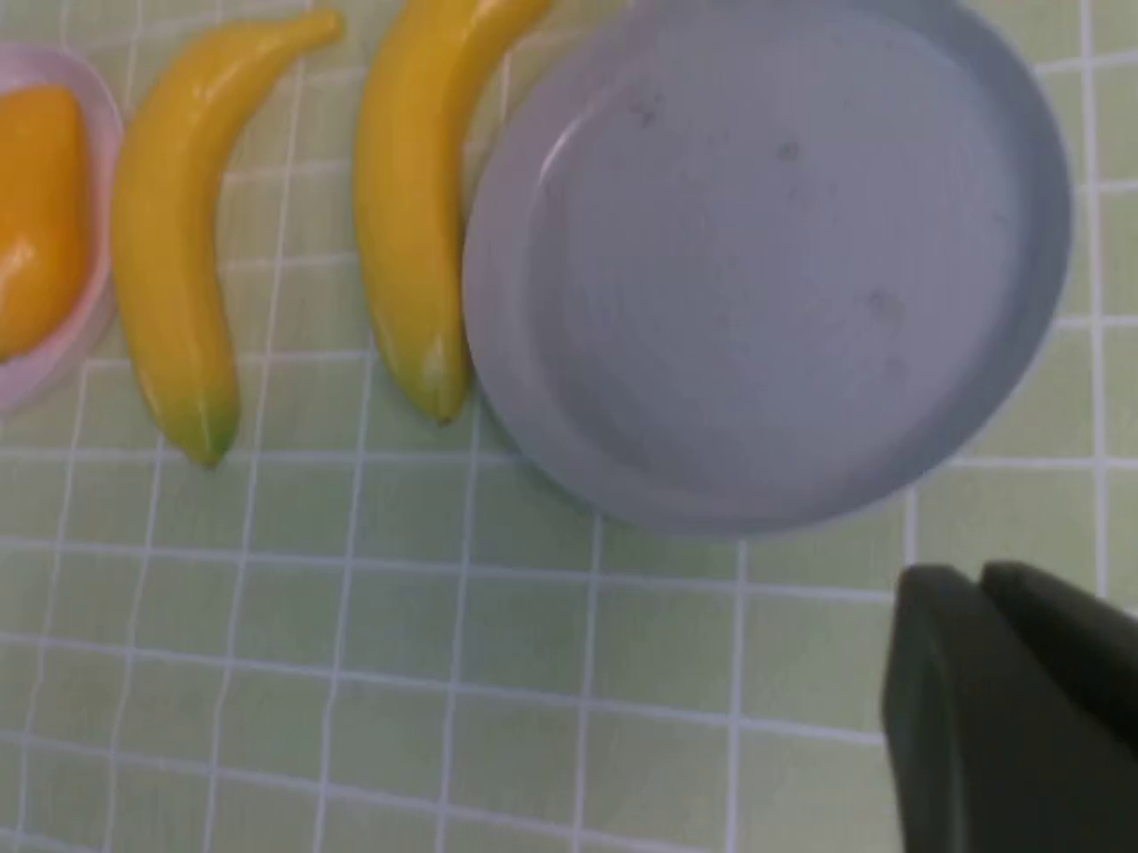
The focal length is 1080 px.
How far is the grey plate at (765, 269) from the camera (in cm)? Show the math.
Actual span ≈ 19.1 cm
Opposite edges: (464, 268), (1067, 268)
Apparent span = 1067 - 464 = 603 px
Distance = focal length * actual span / apparent span = 1080 * 19.1 / 603 = 34.2 cm
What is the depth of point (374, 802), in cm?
37.4
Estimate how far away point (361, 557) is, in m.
0.40
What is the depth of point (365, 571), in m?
0.39
